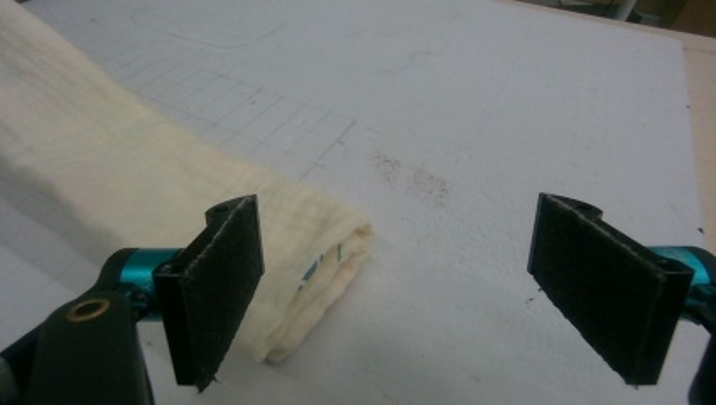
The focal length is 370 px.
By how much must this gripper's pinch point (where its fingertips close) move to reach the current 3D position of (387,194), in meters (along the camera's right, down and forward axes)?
(0.007, -0.010, 0.084)

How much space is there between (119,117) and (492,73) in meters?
0.255

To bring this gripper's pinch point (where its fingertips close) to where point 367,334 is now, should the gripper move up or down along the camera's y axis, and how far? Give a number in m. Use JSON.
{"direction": "down", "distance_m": 0.046}

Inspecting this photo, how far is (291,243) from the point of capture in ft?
0.505

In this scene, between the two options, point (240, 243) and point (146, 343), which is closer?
point (240, 243)

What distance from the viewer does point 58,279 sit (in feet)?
0.526

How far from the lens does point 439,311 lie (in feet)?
0.500

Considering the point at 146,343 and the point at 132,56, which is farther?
the point at 132,56

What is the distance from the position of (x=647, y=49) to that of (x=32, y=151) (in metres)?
0.445

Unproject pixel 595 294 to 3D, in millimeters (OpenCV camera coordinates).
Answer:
(50, 19, 77)

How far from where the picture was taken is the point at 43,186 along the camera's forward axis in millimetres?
169

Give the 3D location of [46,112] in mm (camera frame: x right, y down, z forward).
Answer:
(-162, -47, 190)

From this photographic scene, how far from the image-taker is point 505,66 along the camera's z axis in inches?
11.44

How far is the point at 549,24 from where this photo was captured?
1.141 ft

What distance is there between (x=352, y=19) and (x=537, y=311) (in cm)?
30.5

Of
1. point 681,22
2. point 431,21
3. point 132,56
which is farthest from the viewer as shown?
point 681,22

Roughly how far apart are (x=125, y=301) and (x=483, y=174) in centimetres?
18.6

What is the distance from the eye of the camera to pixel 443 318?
0.151m

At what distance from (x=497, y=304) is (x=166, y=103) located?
0.240 meters

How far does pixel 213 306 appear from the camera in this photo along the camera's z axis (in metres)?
0.074

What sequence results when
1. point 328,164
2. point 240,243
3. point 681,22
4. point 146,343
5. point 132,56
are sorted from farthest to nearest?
1. point 681,22
2. point 132,56
3. point 328,164
4. point 146,343
5. point 240,243

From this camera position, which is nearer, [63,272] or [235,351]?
[235,351]

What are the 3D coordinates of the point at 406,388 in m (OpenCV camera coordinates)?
(0.018, 0.068, 0.132)

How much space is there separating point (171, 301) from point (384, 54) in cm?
28.0

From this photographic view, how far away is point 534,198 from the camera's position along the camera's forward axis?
0.196 meters

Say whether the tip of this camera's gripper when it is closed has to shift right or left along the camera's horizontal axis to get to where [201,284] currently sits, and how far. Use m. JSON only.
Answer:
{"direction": "left", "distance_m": 0.038}

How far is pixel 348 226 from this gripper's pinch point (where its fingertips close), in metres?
0.046
